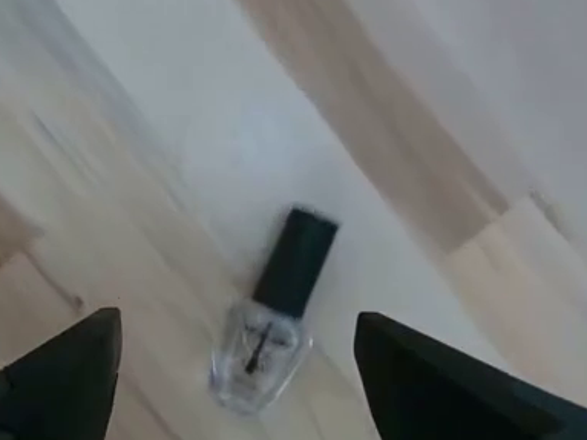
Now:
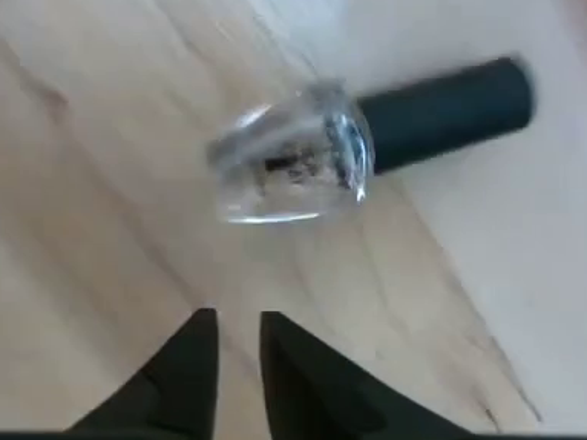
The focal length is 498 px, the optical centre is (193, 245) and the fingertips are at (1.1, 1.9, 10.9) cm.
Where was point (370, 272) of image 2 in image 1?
[316, 432]
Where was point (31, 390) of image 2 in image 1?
out of view
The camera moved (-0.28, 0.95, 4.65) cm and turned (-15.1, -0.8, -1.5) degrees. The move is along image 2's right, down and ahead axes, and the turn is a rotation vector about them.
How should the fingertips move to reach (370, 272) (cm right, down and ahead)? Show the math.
In image 1: (316, 432)
Lens distortion: small
Corrected for the turn = (316, 432) rotated by (15.1, 0.8, 1.5) degrees = (313, 296)
Shift in x = 313 - 370 = -57 px
Pixels from centre = 313 - 193 = 120 px
Depth = (focal length × move right - pixels from centre × move ahead) / shift = (498 × (-0.28) - 120 × 4.65) / (-57) = (-139.44 - 558) / (-57) = -697.44 / (-57) = 12.2 cm
Right of the camera = (x - centre x) × depth / focal length = (370 - 193) × 12.2 / 498 = 4.3 cm
Down from the camera = (y - centre y) × depth / focal length = (272 - 245) × 12.2 / 498 = 0.7 cm
From the fingertips = (right, down, depth) - fingertips = (4.3, 0.7, 12.2) - (1.1, 1.9, 10.9) = (3.2, -1.2, 1.3) cm
Would closing now pinch that exact spot? no
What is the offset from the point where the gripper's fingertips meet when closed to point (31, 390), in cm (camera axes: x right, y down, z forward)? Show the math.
In image 1: out of view, so can't triangulate
Depth by eye ≈ 13.6 cm
Right of the camera = (x - centre x) × depth / focal length = (31 - 193) × 13.6 / 498 = -4.4 cm
Down from the camera = (y - centre y) × depth / focal length = (390 - 245) × 13.6 / 498 = 4.0 cm
From the fingertips = (right, down, depth) - fingertips = (-4.4, 4.0, 13.6) - (1.1, 1.9, 10.9) = (-5.5, 2.1, 2.7) cm
Would closing now pinch that exact spot? no
